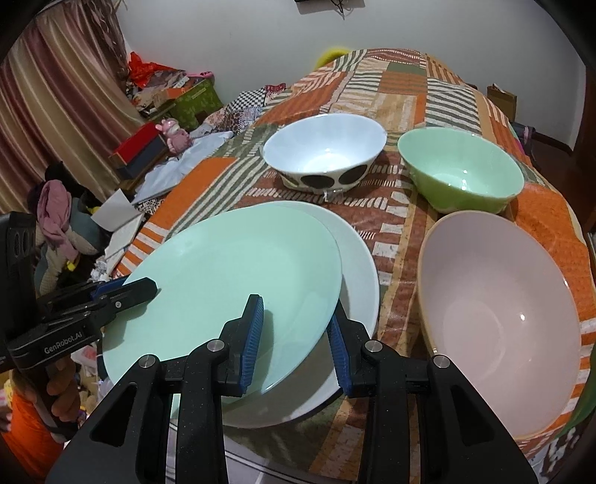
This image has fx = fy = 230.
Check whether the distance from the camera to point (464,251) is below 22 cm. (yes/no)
Yes.
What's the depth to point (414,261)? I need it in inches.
6.4 in.
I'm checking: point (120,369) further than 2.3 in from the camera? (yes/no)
Yes.
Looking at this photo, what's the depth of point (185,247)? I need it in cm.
19.5 cm.
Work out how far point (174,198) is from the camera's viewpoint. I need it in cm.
37.5 cm.
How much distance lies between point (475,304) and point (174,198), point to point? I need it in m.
0.448 m.
